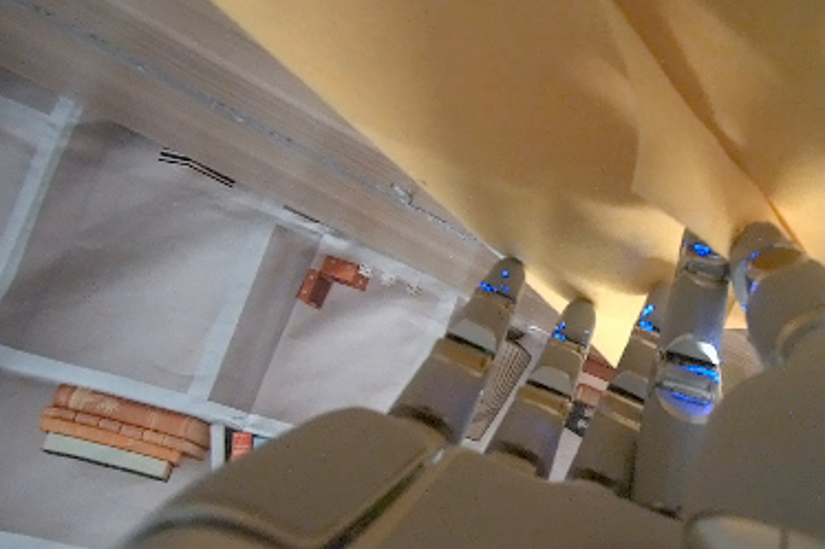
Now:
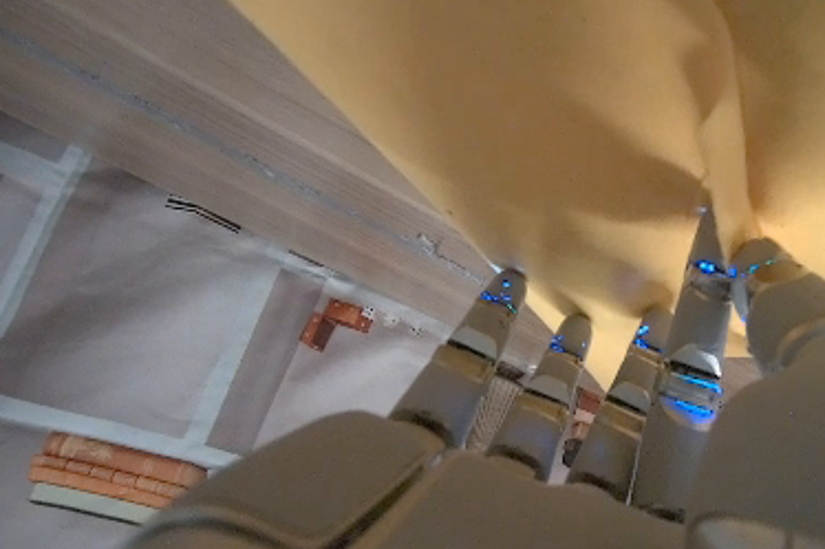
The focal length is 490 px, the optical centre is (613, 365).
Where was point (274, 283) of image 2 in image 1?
[270, 239]
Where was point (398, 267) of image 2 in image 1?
[386, 224]
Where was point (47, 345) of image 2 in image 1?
[51, 298]
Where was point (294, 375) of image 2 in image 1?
[292, 332]
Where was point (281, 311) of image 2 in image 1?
[278, 268]
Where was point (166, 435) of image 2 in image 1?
[169, 389]
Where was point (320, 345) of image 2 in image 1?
[318, 302]
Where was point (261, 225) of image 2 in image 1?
[254, 180]
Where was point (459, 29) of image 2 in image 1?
out of view
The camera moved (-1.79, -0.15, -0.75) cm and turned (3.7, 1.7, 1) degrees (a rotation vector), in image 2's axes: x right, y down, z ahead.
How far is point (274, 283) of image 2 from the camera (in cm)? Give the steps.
Match in image 1: (270, 239)
Lens distortion: small, but non-square pixels can throw off triangulation
Estimated depth ≈ 47.9 cm
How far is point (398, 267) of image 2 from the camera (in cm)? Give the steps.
Match in image 1: (386, 224)
Lens distortion: small, but non-square pixels can throw off triangulation
Estimated depth ≈ 37.8 cm
